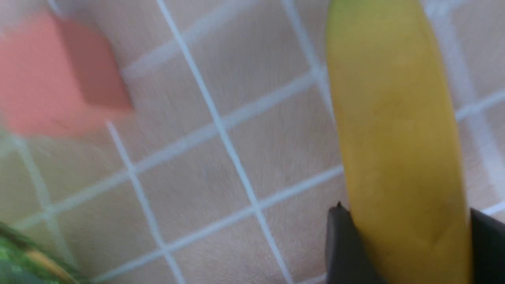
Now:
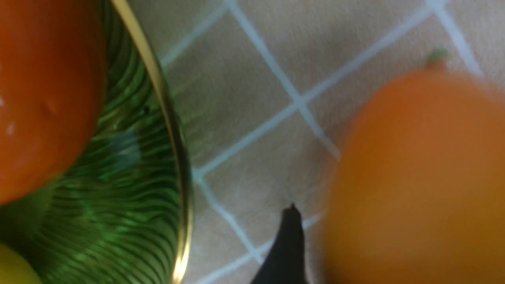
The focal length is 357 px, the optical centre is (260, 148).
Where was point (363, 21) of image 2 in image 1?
out of view
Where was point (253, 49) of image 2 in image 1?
out of view
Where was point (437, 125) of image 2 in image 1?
out of view
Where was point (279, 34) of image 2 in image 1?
out of view
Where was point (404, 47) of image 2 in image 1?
out of view
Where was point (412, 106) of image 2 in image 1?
out of view
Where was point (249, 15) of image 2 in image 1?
out of view
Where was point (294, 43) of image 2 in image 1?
out of view
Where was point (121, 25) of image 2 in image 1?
out of view
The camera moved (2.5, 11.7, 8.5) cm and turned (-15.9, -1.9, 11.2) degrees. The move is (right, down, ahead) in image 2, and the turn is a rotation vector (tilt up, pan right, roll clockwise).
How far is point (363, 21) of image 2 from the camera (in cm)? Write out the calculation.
Match in image 1: out of view, so can't triangulate
Depth ≈ 11.2 cm
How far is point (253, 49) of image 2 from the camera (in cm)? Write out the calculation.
Match in image 1: out of view, so can't triangulate
Depth ≈ 12.0 cm
